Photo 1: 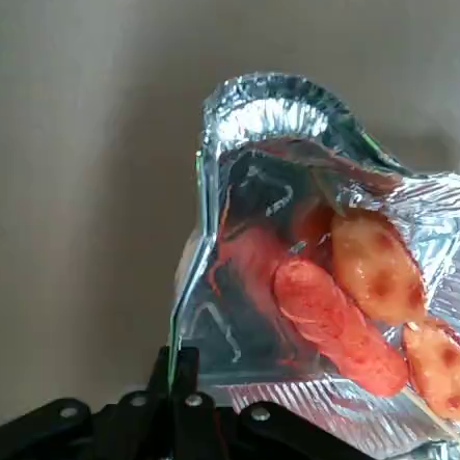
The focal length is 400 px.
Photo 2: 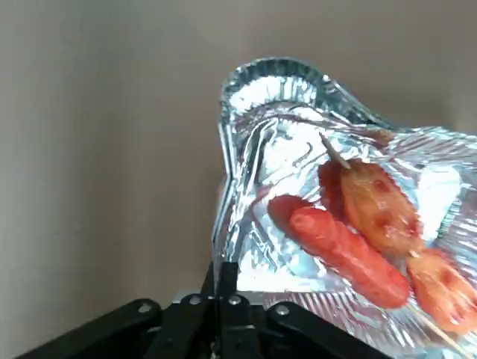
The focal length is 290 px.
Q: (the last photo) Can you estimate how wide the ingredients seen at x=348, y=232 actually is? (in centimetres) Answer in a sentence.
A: The estimated width of the ingredients seen at x=348, y=232 is 2.4 centimetres.
